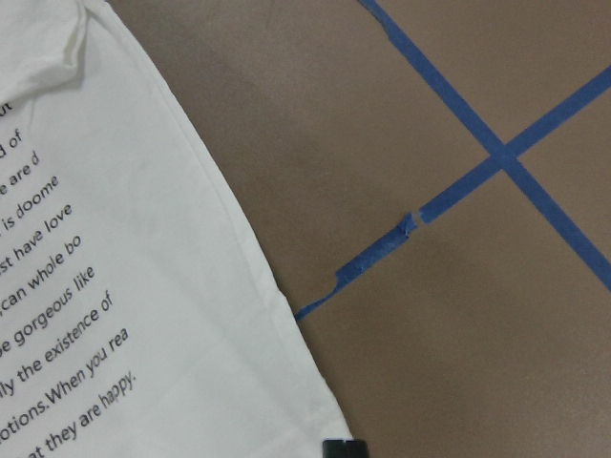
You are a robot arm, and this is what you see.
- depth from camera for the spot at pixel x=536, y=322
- Around 23.9 cm.
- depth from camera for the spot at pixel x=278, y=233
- Around 26.7 cm.
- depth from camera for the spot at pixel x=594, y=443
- Around 22.5 cm.
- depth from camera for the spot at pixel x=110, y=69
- Around 30.0 cm.
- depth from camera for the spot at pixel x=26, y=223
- Around 28.6 cm.
